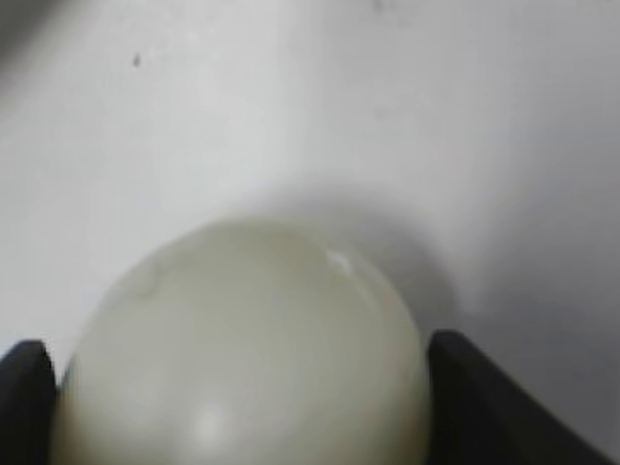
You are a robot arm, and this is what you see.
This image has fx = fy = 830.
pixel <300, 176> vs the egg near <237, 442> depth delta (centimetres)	4
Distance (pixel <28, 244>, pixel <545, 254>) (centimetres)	9
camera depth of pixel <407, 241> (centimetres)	13
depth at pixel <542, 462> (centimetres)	9
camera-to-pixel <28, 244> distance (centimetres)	14
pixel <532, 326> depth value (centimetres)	13
